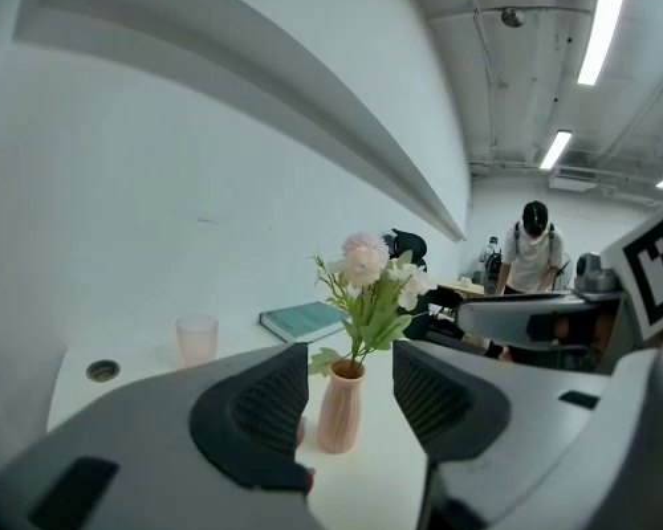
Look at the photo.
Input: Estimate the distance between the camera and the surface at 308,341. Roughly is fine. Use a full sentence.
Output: Measured from the camera, the surface at 308,341 is 53 centimeters away.
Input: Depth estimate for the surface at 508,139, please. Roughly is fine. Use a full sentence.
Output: The camera's distance to the surface at 508,139 comes out to 233 centimeters.
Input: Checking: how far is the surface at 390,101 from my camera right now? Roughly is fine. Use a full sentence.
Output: Measured from the camera, the surface at 390,101 is 63 centimeters away.
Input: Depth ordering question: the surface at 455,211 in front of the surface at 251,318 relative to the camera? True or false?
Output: False
